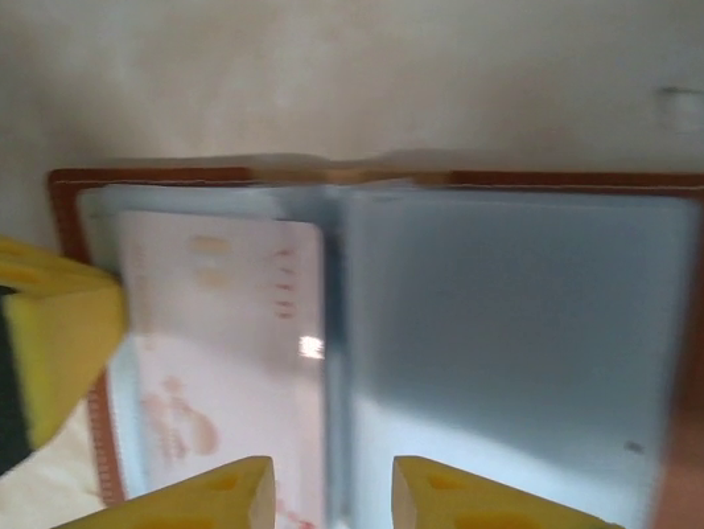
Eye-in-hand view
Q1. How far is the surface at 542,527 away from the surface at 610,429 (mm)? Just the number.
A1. 47

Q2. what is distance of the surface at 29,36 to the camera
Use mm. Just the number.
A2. 124

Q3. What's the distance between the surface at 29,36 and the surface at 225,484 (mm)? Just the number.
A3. 116

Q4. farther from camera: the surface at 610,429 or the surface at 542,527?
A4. surface at 610,429

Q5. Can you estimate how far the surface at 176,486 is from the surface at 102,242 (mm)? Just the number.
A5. 77

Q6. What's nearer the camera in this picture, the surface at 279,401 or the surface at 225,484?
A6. surface at 225,484

